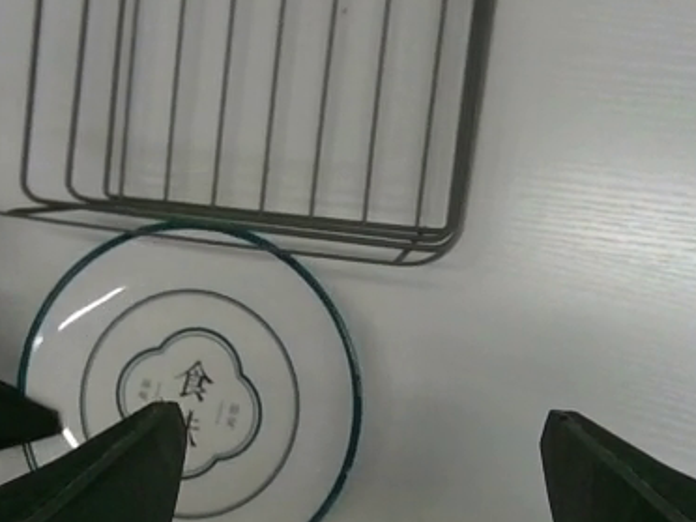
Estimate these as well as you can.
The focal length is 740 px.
### How far from the camera would you say the dish rack near <227, 64> is? A rough figure will do.
Its depth is about 0.44 m.

### How far from the camera would you say the point at <360, 244> is? A rough figure will do.
Its depth is about 0.42 m.

### How far from the camera would you say the point at <614, 208> is? A rough figure will do.
Its depth is about 0.38 m.

### How far from the camera would you say the point at <373, 229> is? A rough figure will do.
Its depth is about 0.42 m.

### How far from the camera would you say the point at <412, 246> is? A rough figure will do.
Its depth is about 0.41 m.

